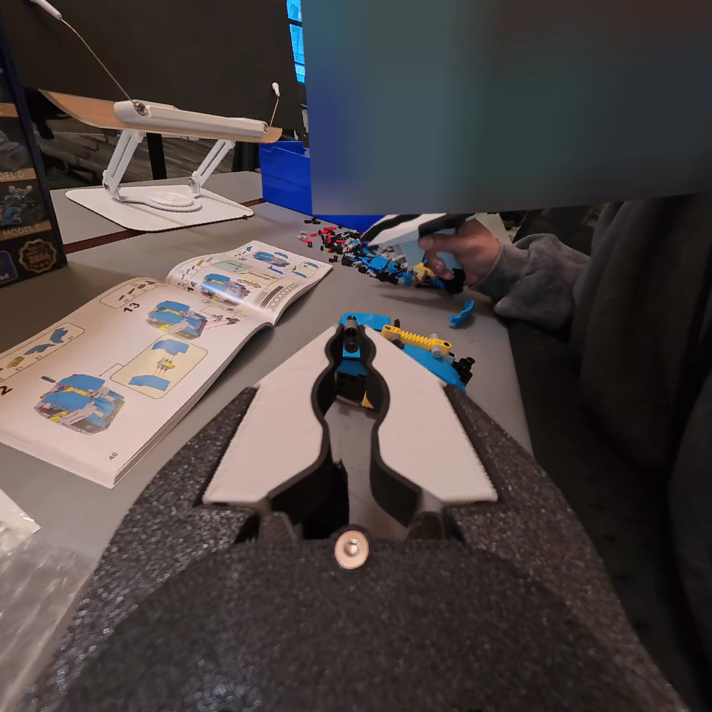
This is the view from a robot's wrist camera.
What distance separates the open instruction booklet seen at (154, 346) from the camera, in metres? Round it.
Answer: approximately 0.23 m
Estimate, in the real 3D scene, the distance from the blue bin seen at (283, 173) to the open instruction booklet seen at (154, 346). (Unit: metres) Round it.
Answer: approximately 0.50 m
What's the depth of the blue bin seen at (283, 173) in this frame, in metres? Round it.
Answer: approximately 0.59 m
More than 0.27 m between the camera and the spot at pixel (253, 194)?
Answer: yes
Verify: the spot at pixel (230, 303) has smaller depth from the camera than the spot at pixel (173, 477).
Answer: no
Determine whether the spot at pixel (661, 271) is positioned at a distance of less than 0.53 m from the camera.
Answer: yes
How far does the spot at pixel (331, 388) lie from the point of view of this shot, in metres? Round it.
Answer: approximately 0.11 m
